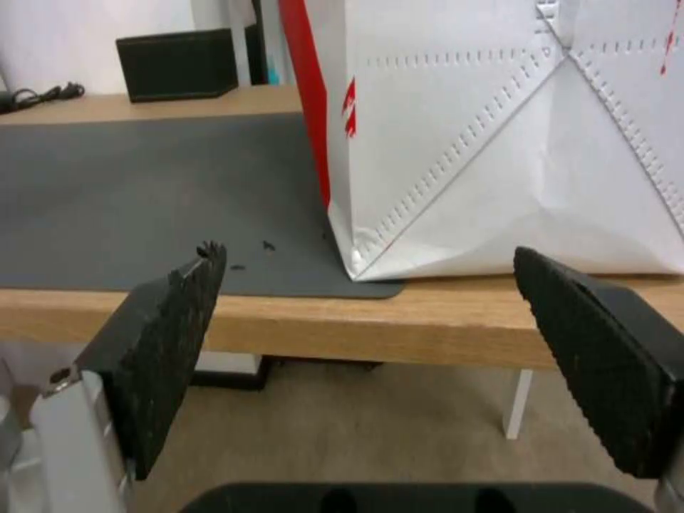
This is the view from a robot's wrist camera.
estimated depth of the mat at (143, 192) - 15 in
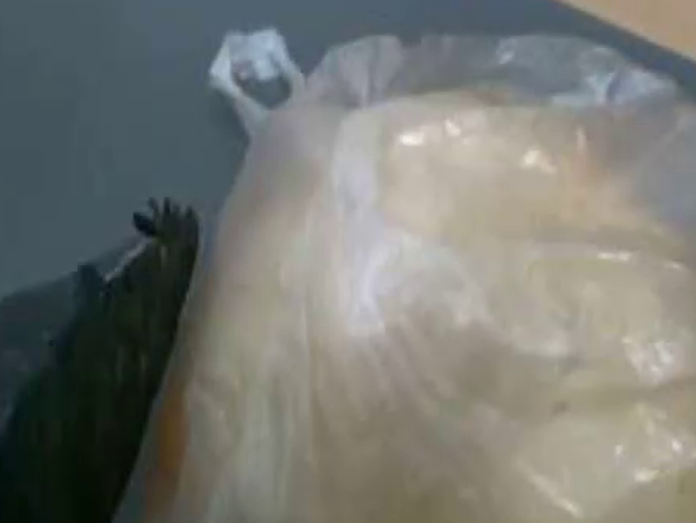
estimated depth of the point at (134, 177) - 7 in
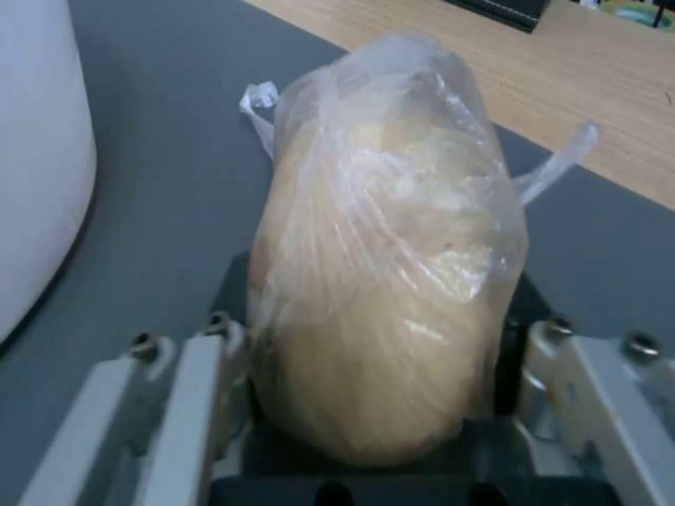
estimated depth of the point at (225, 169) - 6 in
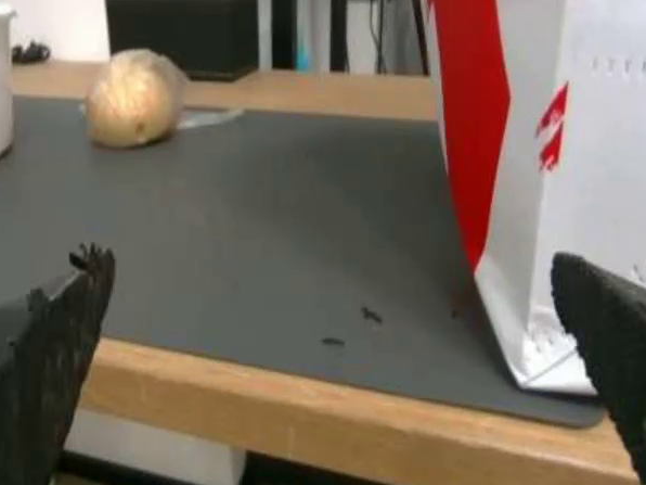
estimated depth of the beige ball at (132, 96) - 19 in
